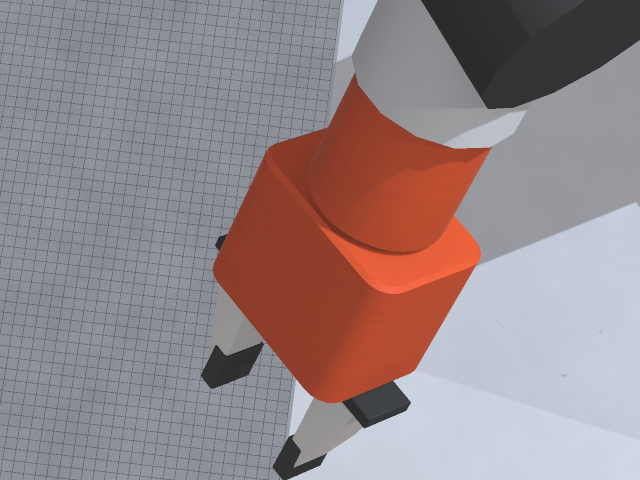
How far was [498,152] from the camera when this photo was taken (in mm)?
1286

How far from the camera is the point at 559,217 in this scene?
4.186ft

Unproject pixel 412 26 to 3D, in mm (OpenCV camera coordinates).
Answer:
(29, -68, 735)

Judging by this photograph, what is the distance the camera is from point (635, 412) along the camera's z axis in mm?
1246

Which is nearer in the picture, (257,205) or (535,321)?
(257,205)

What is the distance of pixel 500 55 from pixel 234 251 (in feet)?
0.576

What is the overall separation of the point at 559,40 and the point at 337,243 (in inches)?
5.05

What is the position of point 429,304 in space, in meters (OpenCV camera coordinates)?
(0.038, 0.023, 0.814)

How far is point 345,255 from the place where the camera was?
0.793 metres

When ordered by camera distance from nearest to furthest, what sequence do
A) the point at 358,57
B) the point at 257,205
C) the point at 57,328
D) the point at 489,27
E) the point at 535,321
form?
the point at 489,27, the point at 358,57, the point at 257,205, the point at 535,321, the point at 57,328

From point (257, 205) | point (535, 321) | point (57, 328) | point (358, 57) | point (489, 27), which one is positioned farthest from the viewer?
point (57, 328)

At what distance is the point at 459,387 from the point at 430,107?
520mm

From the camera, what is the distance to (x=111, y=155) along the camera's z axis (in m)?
2.165

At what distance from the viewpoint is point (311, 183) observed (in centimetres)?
80.2

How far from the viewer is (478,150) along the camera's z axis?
2.528 feet

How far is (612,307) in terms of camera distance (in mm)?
1262

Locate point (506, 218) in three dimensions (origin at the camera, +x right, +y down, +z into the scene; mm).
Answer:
(103, -12, 1276)

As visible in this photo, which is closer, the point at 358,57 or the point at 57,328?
the point at 358,57

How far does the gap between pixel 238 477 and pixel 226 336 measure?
1.210 m

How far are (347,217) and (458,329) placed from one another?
476 mm

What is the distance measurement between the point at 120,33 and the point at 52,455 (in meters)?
0.409

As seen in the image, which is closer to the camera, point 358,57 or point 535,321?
point 358,57

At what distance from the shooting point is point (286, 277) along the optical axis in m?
0.820
